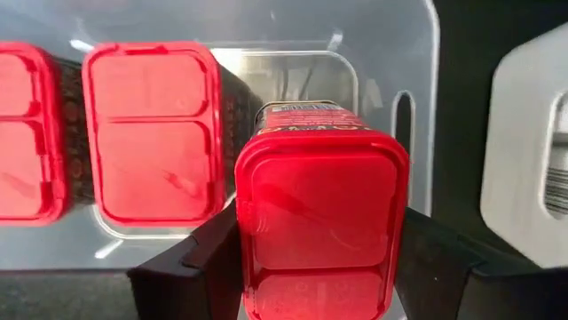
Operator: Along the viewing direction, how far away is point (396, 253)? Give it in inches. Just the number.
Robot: 3.4
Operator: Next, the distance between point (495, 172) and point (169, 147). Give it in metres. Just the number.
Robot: 0.184
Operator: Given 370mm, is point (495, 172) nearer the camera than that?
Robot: Yes.
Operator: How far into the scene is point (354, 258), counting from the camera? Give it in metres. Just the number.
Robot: 0.085
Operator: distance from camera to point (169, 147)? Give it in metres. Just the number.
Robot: 0.100
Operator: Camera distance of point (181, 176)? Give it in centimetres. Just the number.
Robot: 10.2
